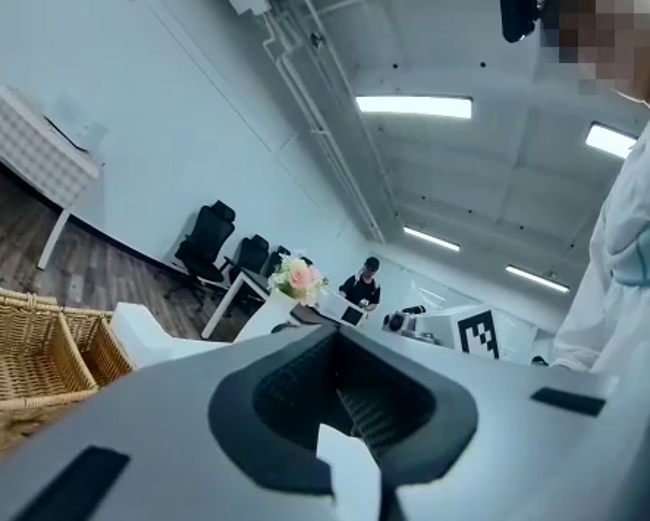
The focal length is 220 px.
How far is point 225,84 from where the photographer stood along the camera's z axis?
1968mm

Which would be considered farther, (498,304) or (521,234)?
(498,304)

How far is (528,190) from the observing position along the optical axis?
255.9 centimetres

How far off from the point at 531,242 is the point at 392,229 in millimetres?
3381

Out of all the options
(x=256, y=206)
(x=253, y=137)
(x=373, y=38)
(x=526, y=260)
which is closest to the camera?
(x=373, y=38)

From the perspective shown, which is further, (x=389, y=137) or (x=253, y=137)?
(x=389, y=137)

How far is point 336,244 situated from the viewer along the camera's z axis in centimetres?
506.9

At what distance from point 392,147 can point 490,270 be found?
356.5cm

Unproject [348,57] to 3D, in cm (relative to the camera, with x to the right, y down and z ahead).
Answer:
(28.9, -266.3, 219.9)

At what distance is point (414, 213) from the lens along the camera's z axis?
4973 mm

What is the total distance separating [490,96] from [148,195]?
3.974 m

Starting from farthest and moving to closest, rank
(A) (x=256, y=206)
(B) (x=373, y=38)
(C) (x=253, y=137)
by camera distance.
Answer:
(A) (x=256, y=206)
(C) (x=253, y=137)
(B) (x=373, y=38)

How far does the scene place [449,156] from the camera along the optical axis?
3016 millimetres

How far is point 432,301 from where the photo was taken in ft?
15.670

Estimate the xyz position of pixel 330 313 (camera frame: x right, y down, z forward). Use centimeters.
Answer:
(5.5, 52.0, 219.0)

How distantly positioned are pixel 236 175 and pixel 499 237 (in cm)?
484.4

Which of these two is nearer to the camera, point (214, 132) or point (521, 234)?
point (214, 132)

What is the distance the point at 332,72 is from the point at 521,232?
439.0 centimetres

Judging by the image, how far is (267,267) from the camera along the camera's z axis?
11.702ft

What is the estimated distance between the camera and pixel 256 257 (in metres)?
3.281

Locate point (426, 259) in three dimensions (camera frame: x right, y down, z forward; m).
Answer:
(2.483, 0.014, 5.192)

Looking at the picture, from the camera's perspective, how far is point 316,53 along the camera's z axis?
1928mm

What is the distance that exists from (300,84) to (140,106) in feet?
5.696
